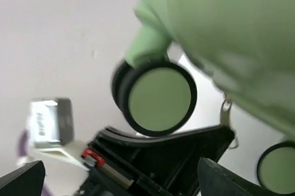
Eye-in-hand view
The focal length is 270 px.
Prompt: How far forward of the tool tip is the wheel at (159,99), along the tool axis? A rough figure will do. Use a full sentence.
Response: Along the tool axis, the wheel at (159,99) sits beyond the tool tip by 5 centimeters.

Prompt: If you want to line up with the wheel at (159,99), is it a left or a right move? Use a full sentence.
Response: Horizontally, the wheel at (159,99) is offset from the gripper to the right.

